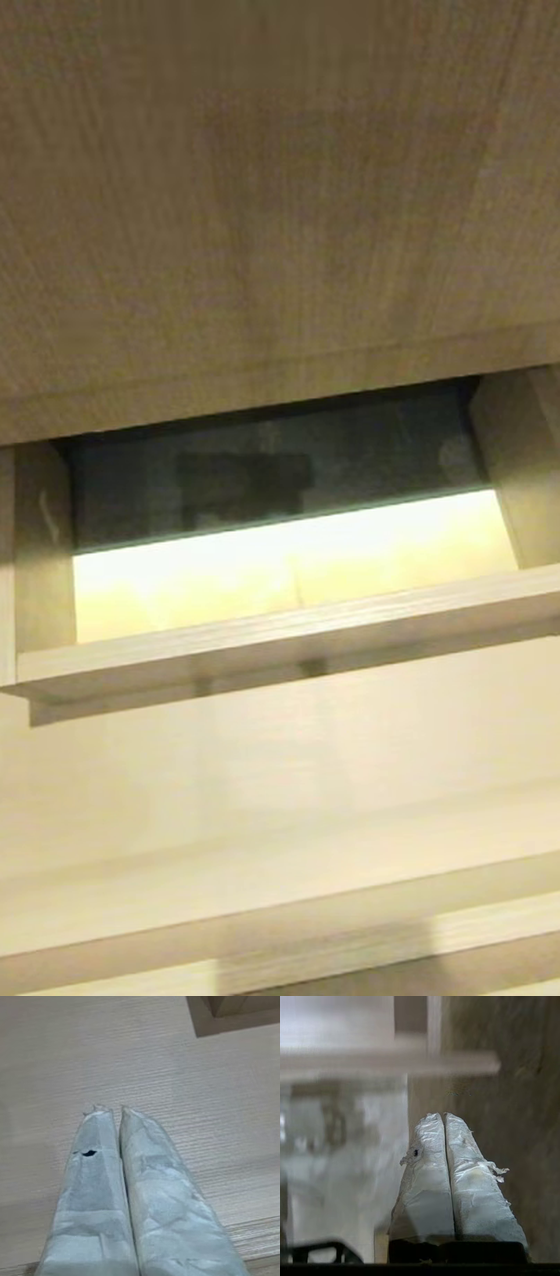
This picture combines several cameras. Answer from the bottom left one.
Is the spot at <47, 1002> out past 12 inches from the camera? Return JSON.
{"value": true}
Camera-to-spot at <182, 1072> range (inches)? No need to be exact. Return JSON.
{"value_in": 15}
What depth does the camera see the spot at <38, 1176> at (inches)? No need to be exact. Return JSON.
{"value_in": 14}
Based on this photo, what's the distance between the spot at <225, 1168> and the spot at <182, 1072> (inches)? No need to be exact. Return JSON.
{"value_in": 3}
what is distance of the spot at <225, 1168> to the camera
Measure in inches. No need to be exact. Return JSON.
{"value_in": 15}
